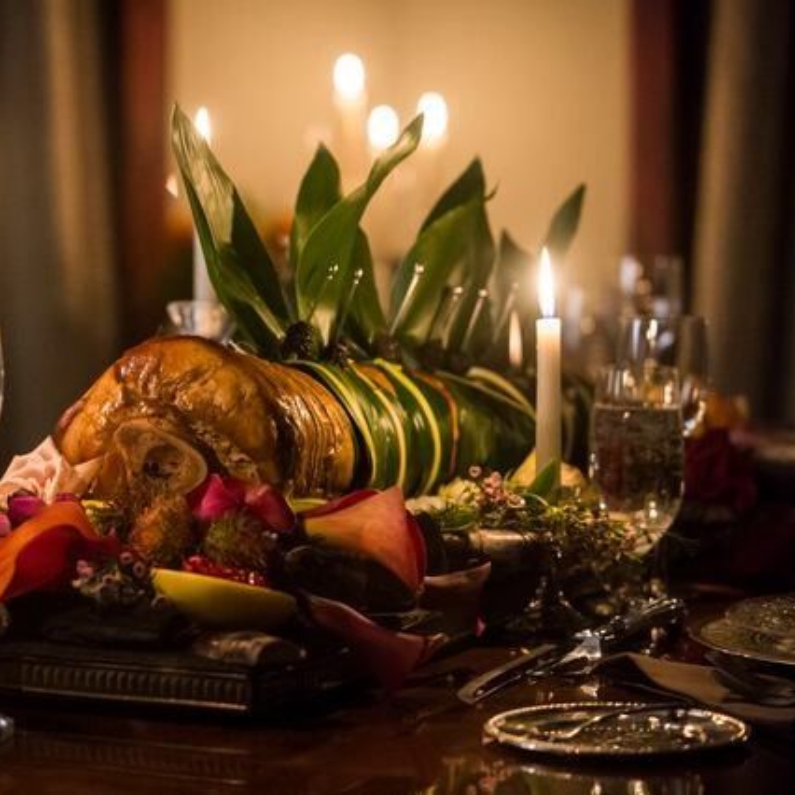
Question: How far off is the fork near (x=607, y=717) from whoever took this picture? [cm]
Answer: 172.4 cm or so.

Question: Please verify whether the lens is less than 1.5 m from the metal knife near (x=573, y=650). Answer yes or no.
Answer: No

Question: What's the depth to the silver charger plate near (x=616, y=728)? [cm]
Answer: It's 170.9 cm away.

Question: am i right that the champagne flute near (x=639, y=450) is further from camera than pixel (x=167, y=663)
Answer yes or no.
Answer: Yes

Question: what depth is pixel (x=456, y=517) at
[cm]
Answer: Depth: 208.2 cm.

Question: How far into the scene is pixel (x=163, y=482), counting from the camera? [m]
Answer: Somewhere near 1.986 m.

